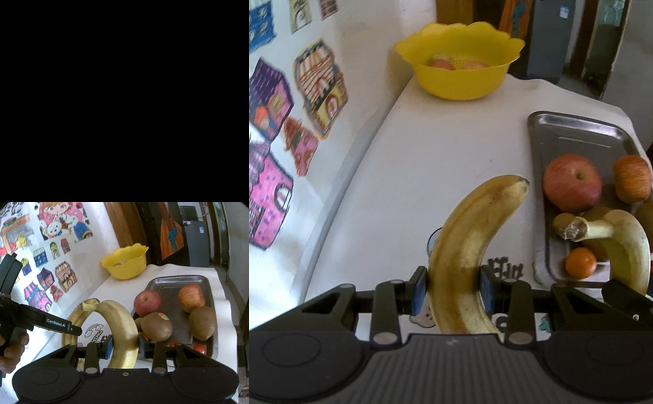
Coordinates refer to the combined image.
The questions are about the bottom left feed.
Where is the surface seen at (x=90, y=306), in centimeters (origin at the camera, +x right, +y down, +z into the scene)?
(-5.5, -0.4, 18.0)

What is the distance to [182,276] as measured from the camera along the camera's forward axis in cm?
34.8

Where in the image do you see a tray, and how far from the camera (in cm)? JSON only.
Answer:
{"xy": [177, 321], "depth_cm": 24.1}

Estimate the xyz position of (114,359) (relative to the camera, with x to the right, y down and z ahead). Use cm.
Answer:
(-1.2, 5.3, 11.5)

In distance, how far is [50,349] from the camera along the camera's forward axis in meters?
0.288

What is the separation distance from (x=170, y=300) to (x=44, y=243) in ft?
1.447

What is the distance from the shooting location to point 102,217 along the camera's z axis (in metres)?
0.453

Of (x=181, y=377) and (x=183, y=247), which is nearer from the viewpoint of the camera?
(x=181, y=377)

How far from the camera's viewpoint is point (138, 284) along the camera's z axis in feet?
1.408

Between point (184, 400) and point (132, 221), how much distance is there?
2.236ft

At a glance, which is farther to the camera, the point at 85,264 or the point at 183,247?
the point at 183,247

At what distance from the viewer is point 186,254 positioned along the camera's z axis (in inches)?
46.62

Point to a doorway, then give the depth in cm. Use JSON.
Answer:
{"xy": [196, 242], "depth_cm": 128.1}

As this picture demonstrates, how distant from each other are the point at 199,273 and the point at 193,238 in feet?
4.743

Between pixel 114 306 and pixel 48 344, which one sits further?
pixel 48 344

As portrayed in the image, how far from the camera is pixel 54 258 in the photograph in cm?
32.1

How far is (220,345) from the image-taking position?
0.158m

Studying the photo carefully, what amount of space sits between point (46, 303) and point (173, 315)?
0.371m

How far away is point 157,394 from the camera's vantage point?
3.9 centimetres
